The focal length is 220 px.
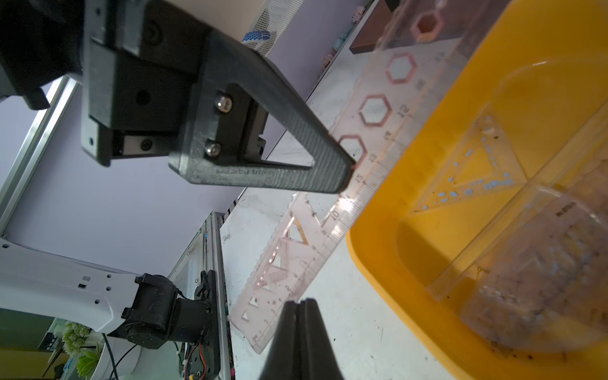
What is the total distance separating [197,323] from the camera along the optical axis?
39.2 centimetres

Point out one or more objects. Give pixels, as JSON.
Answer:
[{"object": "box wall", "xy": [380, 266]}]

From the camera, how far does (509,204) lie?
0.180 meters

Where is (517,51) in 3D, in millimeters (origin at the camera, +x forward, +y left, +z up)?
(207, -195, 118)

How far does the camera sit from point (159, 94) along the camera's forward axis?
9.5 cm

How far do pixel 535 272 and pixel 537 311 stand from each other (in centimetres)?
2.3

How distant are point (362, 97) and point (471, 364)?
0.467 feet

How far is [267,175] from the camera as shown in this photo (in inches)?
4.00

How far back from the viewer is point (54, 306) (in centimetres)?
28.2

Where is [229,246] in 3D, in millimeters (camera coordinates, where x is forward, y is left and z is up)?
(501, 170, -119)

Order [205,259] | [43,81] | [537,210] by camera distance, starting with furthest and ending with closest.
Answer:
[205,259] → [537,210] → [43,81]

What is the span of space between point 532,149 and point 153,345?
532 mm

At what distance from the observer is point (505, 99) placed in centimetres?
21.5

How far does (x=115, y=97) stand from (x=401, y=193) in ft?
0.757

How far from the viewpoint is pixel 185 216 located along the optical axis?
651 millimetres

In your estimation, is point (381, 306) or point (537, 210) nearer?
point (537, 210)

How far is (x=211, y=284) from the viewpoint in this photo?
45.7cm

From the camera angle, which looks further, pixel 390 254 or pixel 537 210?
pixel 390 254
